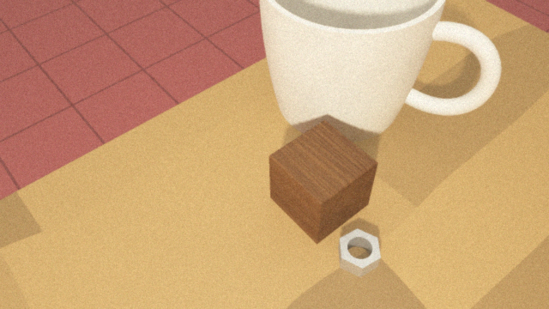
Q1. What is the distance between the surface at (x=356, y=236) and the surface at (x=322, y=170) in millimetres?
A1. 39 mm

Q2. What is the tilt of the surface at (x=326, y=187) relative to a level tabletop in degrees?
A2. 0 deg

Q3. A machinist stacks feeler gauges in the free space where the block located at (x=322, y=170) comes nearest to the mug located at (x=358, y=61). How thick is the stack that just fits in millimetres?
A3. 12 mm

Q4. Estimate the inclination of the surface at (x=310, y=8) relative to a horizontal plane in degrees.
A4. 84 deg

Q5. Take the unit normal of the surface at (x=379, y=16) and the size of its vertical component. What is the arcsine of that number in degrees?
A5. 7 deg

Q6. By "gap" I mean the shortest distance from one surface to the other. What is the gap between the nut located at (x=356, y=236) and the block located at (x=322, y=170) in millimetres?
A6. 8 mm

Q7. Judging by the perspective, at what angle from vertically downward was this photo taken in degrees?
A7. 39 deg

